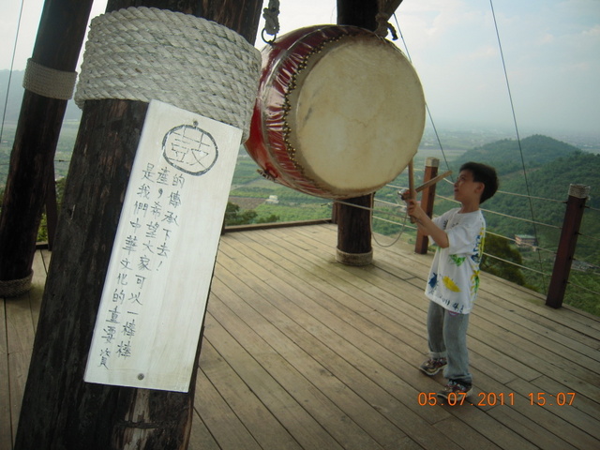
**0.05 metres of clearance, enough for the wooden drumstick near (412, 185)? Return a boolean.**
True

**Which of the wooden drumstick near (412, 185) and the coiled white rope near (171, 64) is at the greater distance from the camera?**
The wooden drumstick

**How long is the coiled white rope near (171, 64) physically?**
0.46 metres

